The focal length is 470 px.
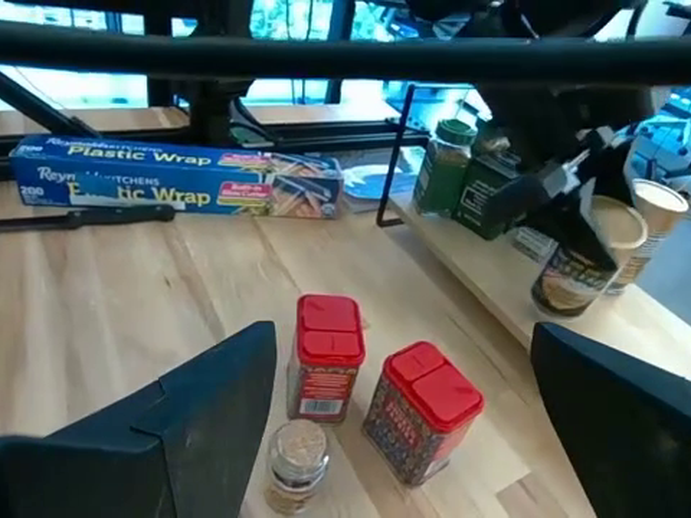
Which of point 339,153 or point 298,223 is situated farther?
point 339,153

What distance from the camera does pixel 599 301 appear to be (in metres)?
0.484

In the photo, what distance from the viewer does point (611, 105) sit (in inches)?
12.40

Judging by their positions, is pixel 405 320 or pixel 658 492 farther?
pixel 405 320

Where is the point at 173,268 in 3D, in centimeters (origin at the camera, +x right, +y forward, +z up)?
(-17.3, 47.6, -0.9)

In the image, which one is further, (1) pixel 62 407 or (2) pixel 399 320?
(2) pixel 399 320

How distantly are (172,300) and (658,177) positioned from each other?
3384 millimetres

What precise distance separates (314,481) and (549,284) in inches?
10.50

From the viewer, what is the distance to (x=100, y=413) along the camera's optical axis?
0.065m

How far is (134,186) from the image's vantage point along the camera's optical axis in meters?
0.521

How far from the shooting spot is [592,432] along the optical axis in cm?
8.1

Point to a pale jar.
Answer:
[654, 216]

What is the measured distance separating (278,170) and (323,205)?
2.70 inches

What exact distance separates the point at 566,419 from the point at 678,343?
1.535ft

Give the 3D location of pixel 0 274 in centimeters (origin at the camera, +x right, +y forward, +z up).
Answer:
(-31.2, 43.0, -1.4)

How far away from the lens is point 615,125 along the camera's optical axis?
12.86 inches

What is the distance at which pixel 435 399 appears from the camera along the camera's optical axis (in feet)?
0.995

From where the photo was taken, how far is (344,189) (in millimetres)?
623
